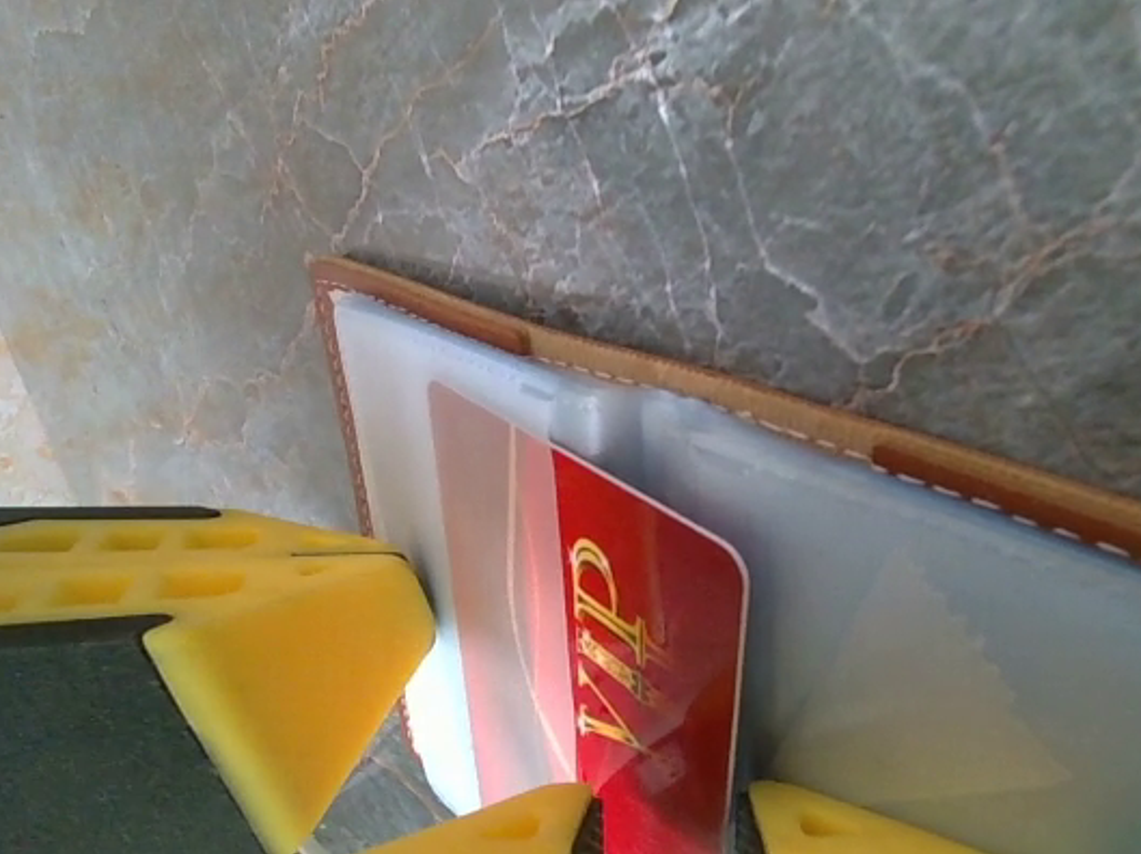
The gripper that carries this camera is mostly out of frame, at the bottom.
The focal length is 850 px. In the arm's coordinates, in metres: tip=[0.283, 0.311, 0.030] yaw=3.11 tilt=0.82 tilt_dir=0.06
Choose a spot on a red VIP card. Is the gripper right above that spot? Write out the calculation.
Red VIP card: pixel (628, 639)
Spot straight below the gripper: (686, 808)
Gap right in the image ≈ -0.010 m
Gap up in the image ≈ 0.018 m
Image right, in the arm's axes = (cos(yaw), sin(yaw)) = (cos(3.11), sin(3.11)) = (-1.000, 0.032)
Image up, in the arm's axes = (-sin(yaw), cos(yaw)) = (-0.032, -1.000)
Move = gap right × image right + gap up × image up = -0.010 × (-1.000, 0.032) + 0.018 × (-0.032, -1.000) = (0.009, -0.018) m
Goal = tip + move = (0.283, 0.311) + (0.009, -0.018) = (0.292, 0.293) m
Length of the move = √(0.009² + (-0.018)²) = 0.02012 m
Lined up (within 0.02 m)? 0.02012 ≥ 0.02, so no
